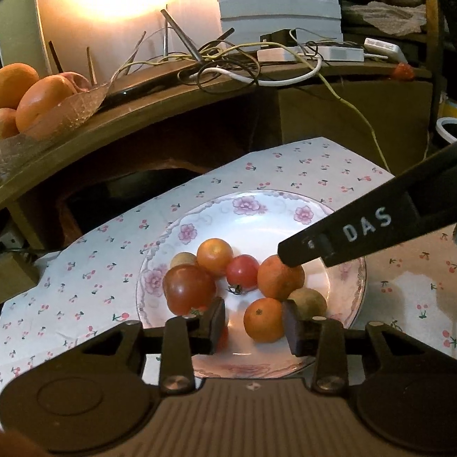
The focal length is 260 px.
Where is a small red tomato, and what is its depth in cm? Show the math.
Location: (242, 272)
Opposite edges: (240, 288), (244, 254)
Apparent size = sqrt((244 - 240)**2 + (288 - 254)**2) = 34 px
Actual size ~ 2.7 cm
Depth = focal length * actual size / apparent size = 260 * 2.7 / 34 = 20.6 cm
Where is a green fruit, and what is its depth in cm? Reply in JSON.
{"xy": [183, 257], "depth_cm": 21.5}
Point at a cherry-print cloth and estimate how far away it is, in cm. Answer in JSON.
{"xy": [433, 289], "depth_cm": 18.7}
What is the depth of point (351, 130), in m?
0.412
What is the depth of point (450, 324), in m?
0.162
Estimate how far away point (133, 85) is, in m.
0.325
